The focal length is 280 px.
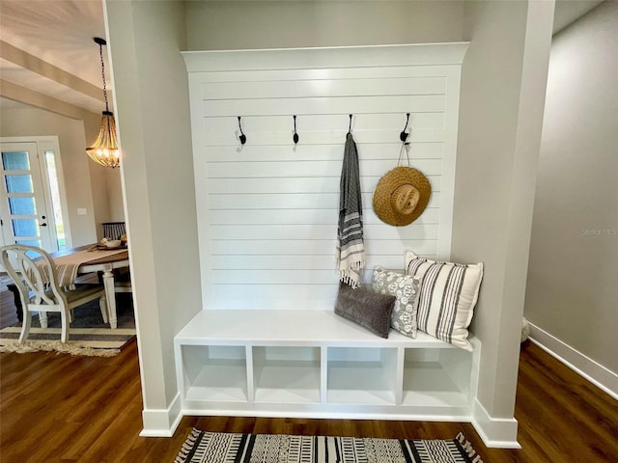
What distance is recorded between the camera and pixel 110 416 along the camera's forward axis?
5.72 ft

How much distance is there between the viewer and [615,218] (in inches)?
72.9

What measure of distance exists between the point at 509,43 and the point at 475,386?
72.2 inches

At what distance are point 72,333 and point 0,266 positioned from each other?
380 cm

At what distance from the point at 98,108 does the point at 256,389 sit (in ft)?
16.2

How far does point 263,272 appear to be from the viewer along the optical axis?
6.80 ft

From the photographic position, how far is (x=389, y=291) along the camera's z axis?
177 centimetres

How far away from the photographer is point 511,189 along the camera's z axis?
53.7 inches

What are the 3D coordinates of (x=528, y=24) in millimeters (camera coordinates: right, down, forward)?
(972, -916, 1257)

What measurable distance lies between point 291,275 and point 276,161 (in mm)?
815

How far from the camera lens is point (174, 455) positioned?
148 centimetres

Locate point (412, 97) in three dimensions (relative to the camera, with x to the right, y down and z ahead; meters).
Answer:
(0.68, -0.87, 1.86)

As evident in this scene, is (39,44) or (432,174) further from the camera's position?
(39,44)

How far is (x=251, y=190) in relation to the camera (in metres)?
2.00

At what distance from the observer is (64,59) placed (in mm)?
3074

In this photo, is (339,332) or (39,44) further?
(39,44)

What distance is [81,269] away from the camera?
2.69 m

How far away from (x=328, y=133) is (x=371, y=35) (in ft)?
2.19

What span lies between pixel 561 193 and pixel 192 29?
9.70 feet

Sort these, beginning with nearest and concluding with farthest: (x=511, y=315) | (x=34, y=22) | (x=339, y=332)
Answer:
1. (x=511, y=315)
2. (x=339, y=332)
3. (x=34, y=22)

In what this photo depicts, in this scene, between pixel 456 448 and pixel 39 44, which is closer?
pixel 456 448

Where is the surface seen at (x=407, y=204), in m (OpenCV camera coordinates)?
(0.63, -0.18, 1.84)

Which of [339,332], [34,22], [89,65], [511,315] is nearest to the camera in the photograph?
[511,315]
